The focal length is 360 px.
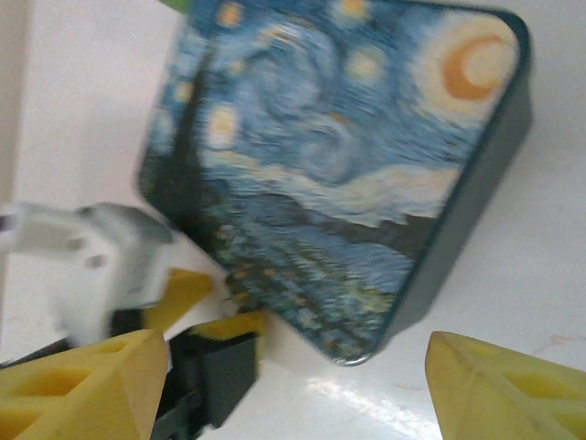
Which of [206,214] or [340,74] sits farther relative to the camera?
[206,214]

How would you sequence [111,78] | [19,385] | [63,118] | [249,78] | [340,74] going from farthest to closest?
[63,118], [111,78], [249,78], [340,74], [19,385]

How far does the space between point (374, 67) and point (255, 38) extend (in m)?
0.064

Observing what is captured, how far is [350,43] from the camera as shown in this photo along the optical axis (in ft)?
0.441

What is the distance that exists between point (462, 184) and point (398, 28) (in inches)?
2.31

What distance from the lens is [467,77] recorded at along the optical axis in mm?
110

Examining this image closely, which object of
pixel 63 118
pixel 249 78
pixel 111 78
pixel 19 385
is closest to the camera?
pixel 19 385

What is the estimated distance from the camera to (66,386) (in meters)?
0.074

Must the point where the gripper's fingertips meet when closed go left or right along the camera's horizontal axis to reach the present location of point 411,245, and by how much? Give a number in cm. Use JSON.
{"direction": "right", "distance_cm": 3.8}

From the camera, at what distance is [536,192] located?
16.0 centimetres

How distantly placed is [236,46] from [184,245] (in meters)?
0.178

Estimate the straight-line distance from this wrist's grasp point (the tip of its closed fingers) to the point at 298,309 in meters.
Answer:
0.050

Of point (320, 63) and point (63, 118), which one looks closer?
point (320, 63)

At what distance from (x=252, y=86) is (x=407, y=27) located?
7.1 centimetres

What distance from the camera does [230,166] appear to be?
0.558ft

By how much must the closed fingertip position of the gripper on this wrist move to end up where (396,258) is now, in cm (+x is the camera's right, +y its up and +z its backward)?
(3.4, 2.1, -2.8)

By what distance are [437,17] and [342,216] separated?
0.239ft

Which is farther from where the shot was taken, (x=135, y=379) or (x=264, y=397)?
(x=264, y=397)

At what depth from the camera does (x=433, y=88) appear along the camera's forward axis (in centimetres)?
11.6

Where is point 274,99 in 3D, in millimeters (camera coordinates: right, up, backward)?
(-7, 52, -156)

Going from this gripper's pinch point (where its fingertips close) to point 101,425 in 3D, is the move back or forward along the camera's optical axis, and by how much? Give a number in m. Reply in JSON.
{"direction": "back", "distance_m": 0.029}

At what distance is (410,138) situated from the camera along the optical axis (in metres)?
0.120

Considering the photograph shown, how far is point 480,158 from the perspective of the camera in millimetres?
109

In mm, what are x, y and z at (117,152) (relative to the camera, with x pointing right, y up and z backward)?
(-183, 71, -377)

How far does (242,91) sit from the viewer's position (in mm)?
167

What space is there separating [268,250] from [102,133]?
0.336 metres

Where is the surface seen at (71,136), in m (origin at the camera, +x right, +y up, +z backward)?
(-0.275, 0.105, -0.447)
